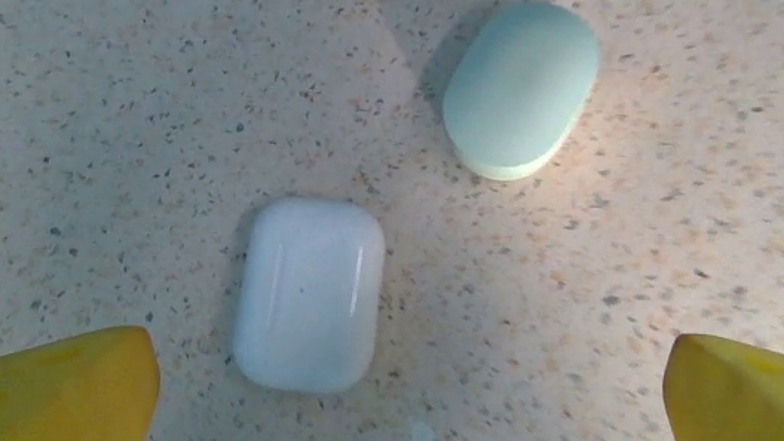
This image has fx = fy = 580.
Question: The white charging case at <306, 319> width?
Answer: 4.2 cm

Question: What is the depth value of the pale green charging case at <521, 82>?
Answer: 18.0 cm

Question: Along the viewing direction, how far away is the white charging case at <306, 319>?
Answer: 17.5 cm

